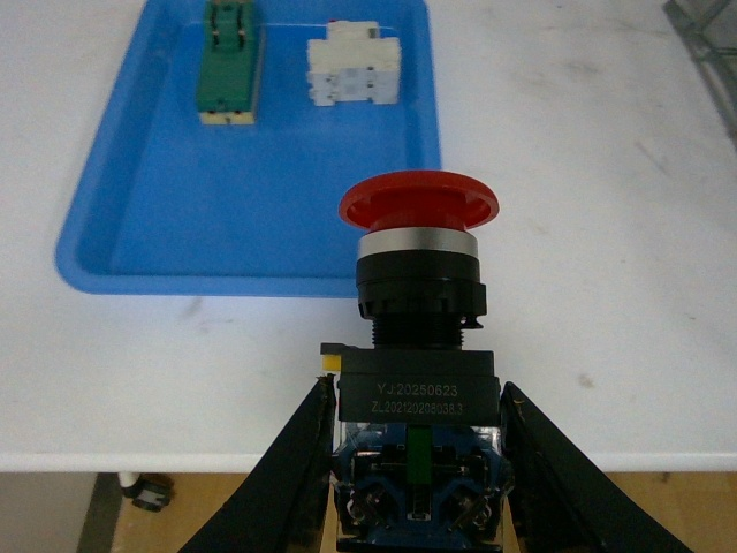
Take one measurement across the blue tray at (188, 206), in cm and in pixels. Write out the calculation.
True span ≈ 26.6 cm
Opposite edges: (92, 148), (438, 148)
Span in the image = 438 - 92 = 346 px
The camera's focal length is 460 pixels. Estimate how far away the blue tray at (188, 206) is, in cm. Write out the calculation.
Distance = focal length * true span / span in the image = 460 * 26.6 / 346 = 35.4 cm
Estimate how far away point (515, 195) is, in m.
0.382
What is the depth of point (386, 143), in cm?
39.7
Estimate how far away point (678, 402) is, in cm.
30.7
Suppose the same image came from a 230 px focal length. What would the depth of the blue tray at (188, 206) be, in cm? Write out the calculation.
Distance = focal length * true span / span in the image = 230 * 26.6 / 346 = 17.7 cm
